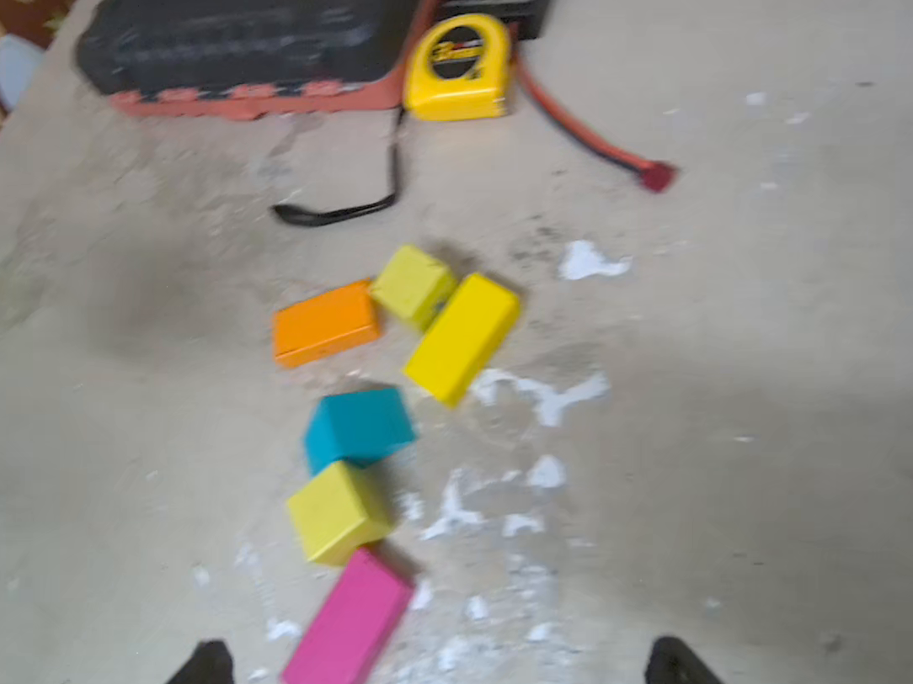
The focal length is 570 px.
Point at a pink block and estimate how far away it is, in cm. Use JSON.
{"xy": [328, 670], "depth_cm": 23.4}
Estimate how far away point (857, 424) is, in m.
0.214
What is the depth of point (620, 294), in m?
0.264
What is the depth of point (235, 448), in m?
0.308
